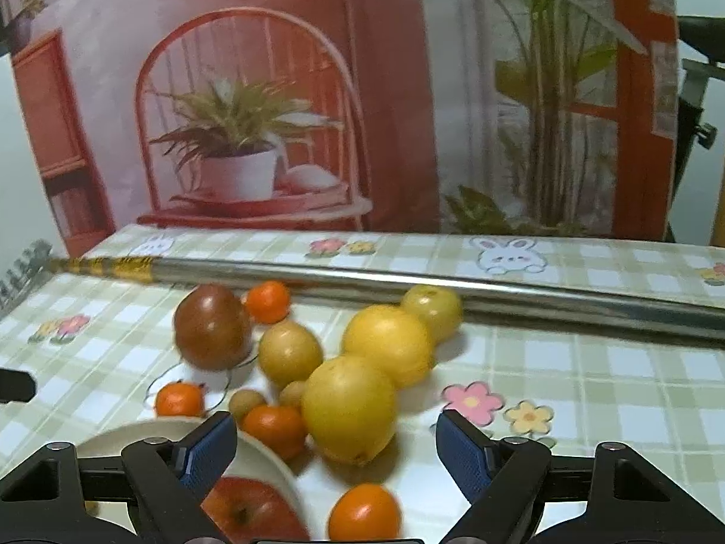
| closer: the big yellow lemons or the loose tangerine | The loose tangerine. |
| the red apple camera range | 0.177 m. |
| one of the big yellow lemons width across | 0.056 m. |
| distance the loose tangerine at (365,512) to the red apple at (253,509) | 0.051 m. |
